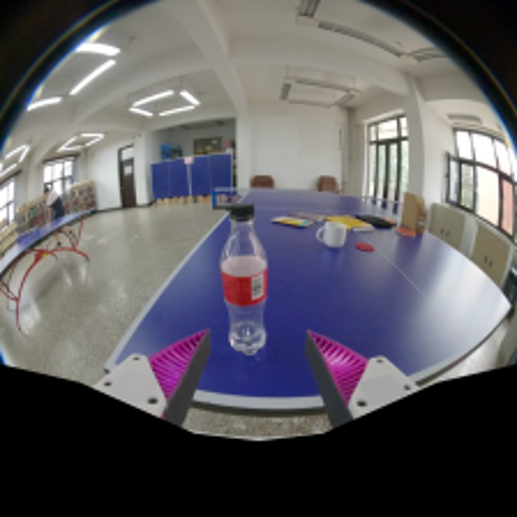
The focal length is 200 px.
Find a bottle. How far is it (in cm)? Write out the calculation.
Pixel: (243, 257)
Edges: (222, 280), (266, 280)
Apparent span = 266 - 222 = 44 px
Actual span ~ 5.7 cm
Distance from the camera = focal length * actual span / apparent span = 200 * 5.7 / 44 = 25.9 cm
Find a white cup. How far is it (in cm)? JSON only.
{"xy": [335, 234], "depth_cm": 73.3}
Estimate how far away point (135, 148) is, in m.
5.686
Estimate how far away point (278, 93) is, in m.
4.470
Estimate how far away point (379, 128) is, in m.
4.214
